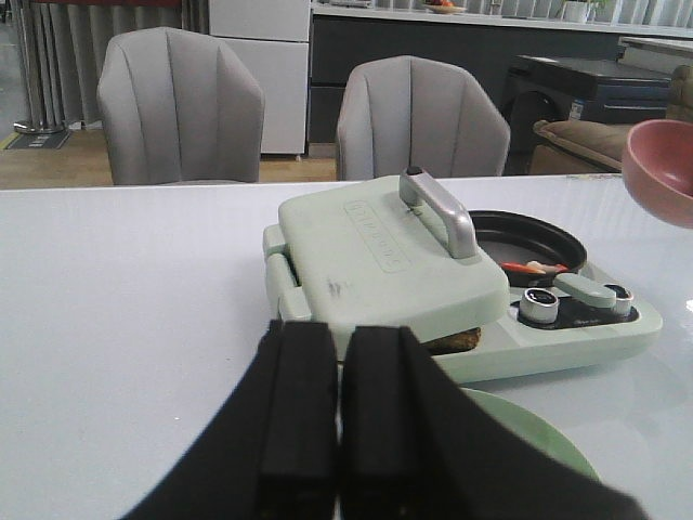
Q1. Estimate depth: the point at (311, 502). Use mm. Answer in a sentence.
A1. The point at (311, 502) sits 74 mm from the camera.

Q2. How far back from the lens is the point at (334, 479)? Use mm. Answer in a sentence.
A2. From the viewpoint of this photo, the point at (334, 479) is 75 mm away.

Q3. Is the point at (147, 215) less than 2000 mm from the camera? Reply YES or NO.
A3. YES

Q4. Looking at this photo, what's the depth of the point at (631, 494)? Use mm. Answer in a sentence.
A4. The estimated depth of the point at (631, 494) from the camera is 397 mm.

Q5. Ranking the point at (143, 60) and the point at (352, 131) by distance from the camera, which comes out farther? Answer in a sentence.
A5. Between the point at (143, 60) and the point at (352, 131), the more distant from the lens is the point at (143, 60).

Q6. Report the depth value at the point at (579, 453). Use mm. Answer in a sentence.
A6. Along the camera's viewing axis, the point at (579, 453) is 405 mm out.

